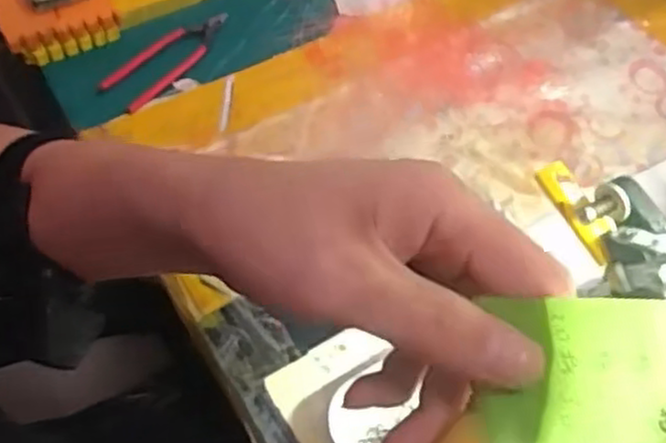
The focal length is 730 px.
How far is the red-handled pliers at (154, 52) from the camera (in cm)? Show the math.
Opposite edges: (98, 92), (226, 14)
Actual size across the view ≈ 11.1 cm
Size in pixels = √((226 − 98)² + (92 − 14)²) = 150 px
Depth = focal length × actual size ÷ size in pixels = 730 × 11.1 ÷ 150 = 54.0 cm
